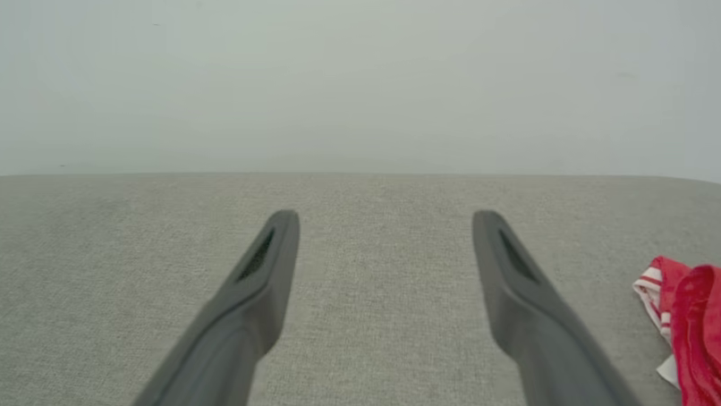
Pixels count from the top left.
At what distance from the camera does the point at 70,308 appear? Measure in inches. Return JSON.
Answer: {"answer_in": 13.4}
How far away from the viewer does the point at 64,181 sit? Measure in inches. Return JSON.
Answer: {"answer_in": 22.5}
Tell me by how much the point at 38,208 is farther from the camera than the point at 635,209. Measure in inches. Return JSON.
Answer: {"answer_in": 3.5}
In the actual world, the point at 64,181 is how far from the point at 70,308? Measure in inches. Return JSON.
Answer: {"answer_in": 11.9}
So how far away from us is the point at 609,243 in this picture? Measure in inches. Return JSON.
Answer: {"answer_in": 14.3}
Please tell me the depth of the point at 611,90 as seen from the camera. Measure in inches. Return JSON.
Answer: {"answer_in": 22.7}
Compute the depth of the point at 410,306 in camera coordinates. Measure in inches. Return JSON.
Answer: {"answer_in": 12.3}
